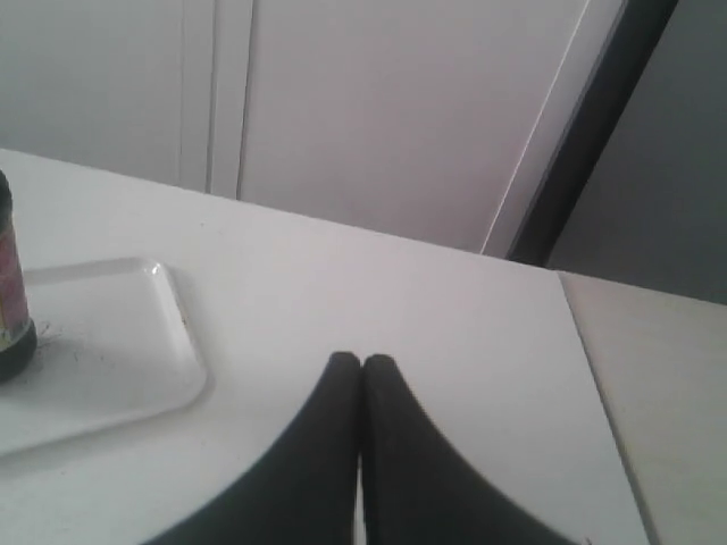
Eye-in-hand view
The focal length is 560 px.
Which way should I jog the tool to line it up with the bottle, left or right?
left
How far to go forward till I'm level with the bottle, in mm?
282 millimeters
